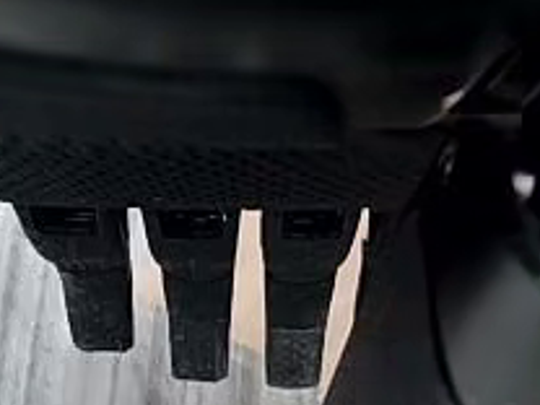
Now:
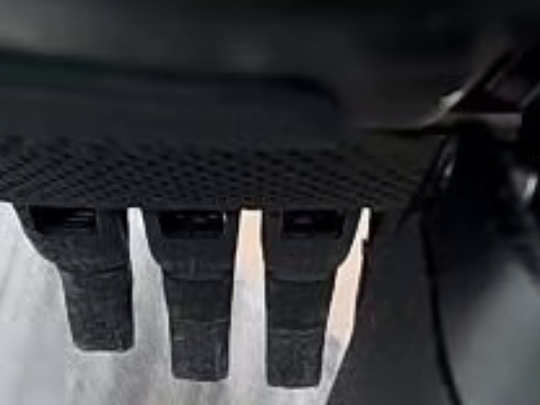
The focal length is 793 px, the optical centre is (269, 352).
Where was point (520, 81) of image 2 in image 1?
on the gripper
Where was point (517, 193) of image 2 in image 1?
on the gripper
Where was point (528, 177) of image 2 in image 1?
on the gripper
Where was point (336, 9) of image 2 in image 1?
on the gripper
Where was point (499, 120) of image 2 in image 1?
on the gripper
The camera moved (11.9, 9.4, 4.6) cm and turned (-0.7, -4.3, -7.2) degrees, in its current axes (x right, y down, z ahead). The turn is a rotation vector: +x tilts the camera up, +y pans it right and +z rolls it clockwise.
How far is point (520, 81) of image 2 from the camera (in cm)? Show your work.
In image 1: it moves with the camera, so can't triangulate
Estimated depth ≈ 6.0 cm
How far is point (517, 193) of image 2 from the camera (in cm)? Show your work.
In image 1: it moves with the camera, so can't triangulate
Estimated depth ≈ 5.9 cm
